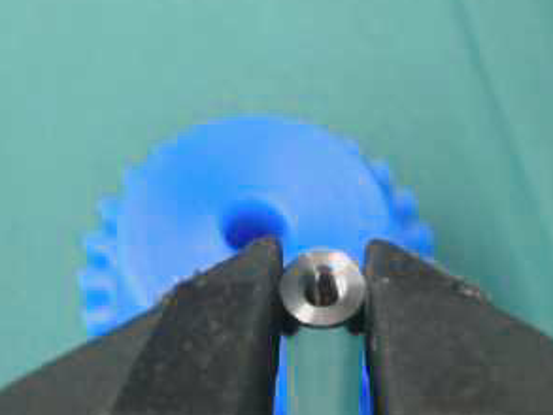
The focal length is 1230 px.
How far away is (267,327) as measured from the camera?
12.9cm

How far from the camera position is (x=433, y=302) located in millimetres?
122

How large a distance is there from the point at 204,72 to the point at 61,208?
0.056 meters

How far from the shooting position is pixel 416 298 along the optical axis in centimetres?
12.3

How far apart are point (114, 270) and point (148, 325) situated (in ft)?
0.502

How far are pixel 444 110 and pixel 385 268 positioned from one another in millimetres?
199

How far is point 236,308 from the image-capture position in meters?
0.121

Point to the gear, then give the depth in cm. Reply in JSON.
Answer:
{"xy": [206, 214], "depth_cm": 26.2}

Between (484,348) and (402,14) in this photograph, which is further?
(402,14)

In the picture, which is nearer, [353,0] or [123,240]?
[123,240]

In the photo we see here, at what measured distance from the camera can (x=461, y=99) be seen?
0.330 meters

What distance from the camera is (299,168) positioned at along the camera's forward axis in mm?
268

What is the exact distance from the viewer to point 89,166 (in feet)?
1.056

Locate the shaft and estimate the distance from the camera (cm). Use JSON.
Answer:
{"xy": [323, 289], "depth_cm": 15.0}

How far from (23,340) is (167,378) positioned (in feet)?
0.655

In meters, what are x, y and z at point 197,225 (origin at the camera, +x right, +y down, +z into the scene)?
(-0.017, 0.004, 0.260)

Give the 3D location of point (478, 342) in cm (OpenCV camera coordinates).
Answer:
(1.8, 1.2, 11.0)

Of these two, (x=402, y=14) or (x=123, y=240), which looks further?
(x=402, y=14)

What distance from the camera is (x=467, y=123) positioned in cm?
32.6
